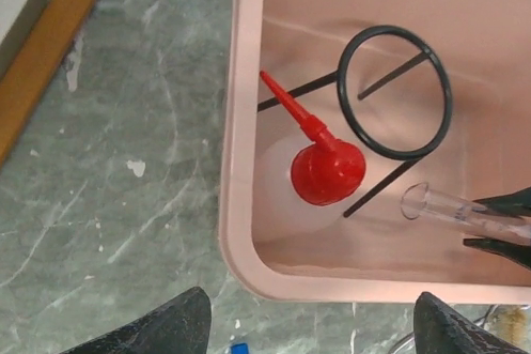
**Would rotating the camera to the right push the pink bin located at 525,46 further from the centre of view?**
no

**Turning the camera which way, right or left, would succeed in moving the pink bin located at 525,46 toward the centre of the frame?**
right

